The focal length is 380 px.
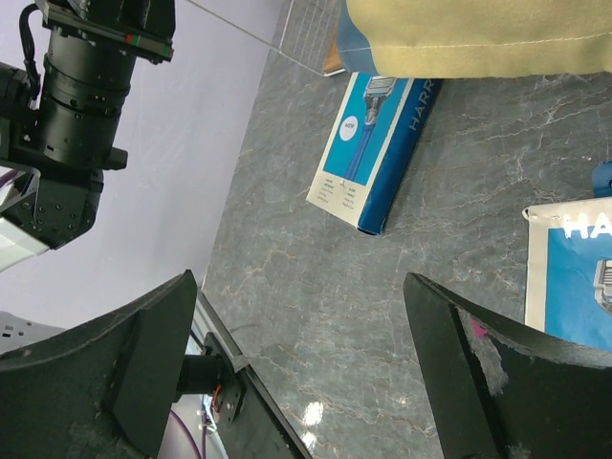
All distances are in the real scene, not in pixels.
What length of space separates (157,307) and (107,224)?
2.551ft

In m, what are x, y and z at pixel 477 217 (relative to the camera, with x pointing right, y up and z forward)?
(0.138, 0.010, 0.297)

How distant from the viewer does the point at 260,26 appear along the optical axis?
2.753 feet

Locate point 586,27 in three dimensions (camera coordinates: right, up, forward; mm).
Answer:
(119, 86, 157)

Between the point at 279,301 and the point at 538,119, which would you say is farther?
the point at 279,301

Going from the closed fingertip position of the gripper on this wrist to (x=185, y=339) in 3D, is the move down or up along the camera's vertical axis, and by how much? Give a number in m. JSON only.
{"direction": "down", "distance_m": 0.020}

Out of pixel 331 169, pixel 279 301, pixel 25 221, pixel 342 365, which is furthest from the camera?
pixel 279 301

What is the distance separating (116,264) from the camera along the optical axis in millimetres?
818

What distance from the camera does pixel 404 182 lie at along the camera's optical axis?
375 millimetres

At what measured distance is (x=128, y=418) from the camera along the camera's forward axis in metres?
0.093

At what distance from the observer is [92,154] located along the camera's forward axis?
0.307 metres

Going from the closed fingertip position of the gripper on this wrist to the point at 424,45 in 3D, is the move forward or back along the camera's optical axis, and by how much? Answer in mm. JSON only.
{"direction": "forward", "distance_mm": 75}

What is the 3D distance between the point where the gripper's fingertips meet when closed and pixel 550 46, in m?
0.160

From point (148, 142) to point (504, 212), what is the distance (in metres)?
0.724

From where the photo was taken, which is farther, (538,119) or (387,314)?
(387,314)

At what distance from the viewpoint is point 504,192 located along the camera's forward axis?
282mm

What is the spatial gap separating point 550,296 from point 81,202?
35.6 cm

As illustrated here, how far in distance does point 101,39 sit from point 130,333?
0.228 m

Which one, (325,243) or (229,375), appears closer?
(325,243)

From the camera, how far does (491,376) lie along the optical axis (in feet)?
0.271

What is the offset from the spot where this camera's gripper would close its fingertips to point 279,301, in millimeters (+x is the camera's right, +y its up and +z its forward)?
(-33, -81, 384)

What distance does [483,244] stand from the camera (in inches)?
11.33

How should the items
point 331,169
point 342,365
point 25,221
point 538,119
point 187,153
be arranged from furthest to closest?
1. point 187,153
2. point 331,169
3. point 342,365
4. point 25,221
5. point 538,119

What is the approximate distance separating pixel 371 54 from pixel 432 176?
129mm

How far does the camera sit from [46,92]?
0.278 meters

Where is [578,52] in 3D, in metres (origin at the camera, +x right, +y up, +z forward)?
(0.124, 0.081, 0.168)

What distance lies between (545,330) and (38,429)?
23.5 cm
